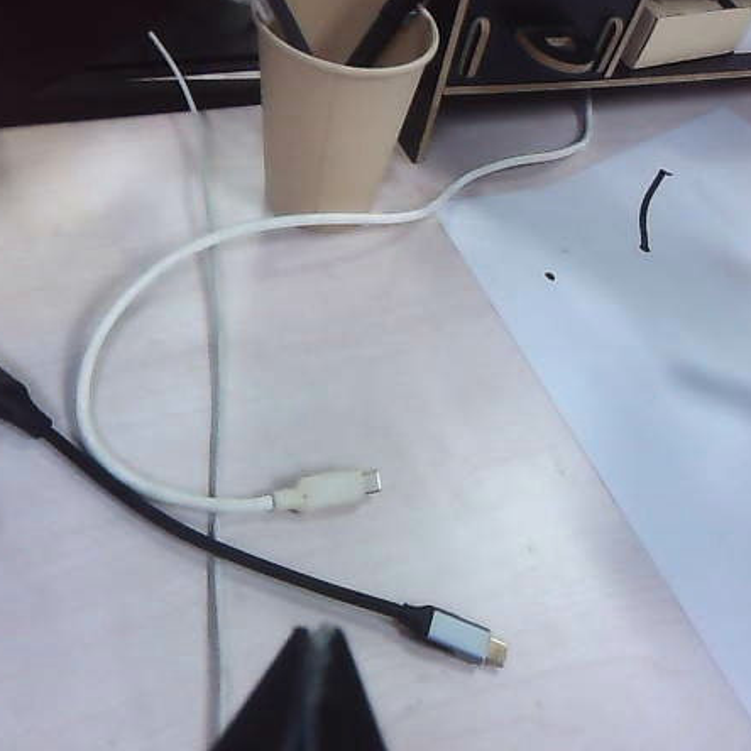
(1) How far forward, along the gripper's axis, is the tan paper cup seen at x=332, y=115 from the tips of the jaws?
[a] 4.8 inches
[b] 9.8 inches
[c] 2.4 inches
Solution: b
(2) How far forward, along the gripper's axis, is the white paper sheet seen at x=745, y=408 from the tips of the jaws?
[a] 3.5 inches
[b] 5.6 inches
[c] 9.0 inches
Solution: c
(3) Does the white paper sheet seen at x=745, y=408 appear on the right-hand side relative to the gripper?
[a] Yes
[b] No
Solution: a
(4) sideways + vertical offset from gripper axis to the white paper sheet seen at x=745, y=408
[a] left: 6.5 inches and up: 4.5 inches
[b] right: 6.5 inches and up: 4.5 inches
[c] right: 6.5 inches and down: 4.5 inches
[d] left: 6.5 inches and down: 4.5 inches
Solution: c
